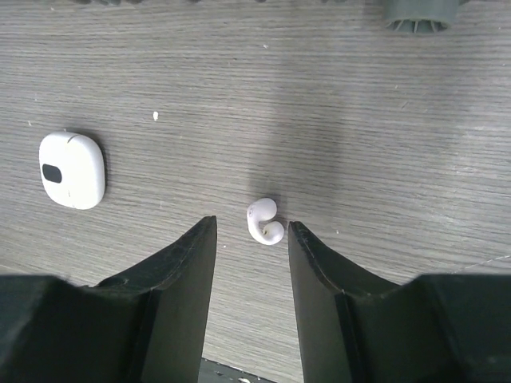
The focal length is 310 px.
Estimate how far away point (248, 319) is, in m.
0.23
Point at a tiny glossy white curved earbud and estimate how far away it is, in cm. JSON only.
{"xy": [255, 220], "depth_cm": 17.9}
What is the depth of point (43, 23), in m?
0.20
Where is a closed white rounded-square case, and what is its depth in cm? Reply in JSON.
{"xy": [72, 170], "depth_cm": 20.5}
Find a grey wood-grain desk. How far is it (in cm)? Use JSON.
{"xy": [399, 120], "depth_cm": 15.6}
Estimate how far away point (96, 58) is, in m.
0.20
